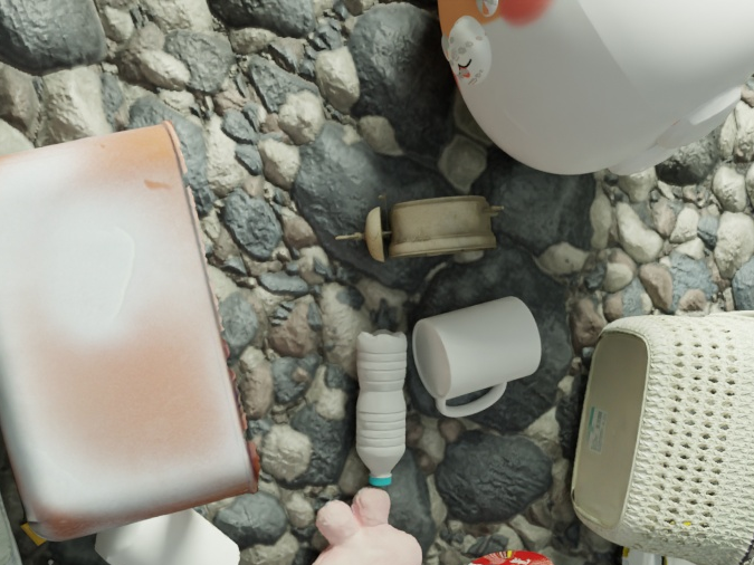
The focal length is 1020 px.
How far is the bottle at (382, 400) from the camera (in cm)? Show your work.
Opposite edges: (382, 331), (380, 487)
Physical size ≈ 13.7 cm
Size in the image = √((382 − 380)² + (487 − 331)²) = 156 px
Depth = focal length × physical size ÷ size in the image = 1020 × 13.7 ÷ 156 = 89.6 cm
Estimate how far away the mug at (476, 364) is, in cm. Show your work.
Opposite edges: (418, 375), (541, 342)
Physical size ≈ 11.5 cm
Size in the image = √((541 − 418)² + (375 − 342)²) = 127 px
Depth = focal length × physical size ÷ size in the image = 1020 × 11.5 ÷ 127 = 92.4 cm
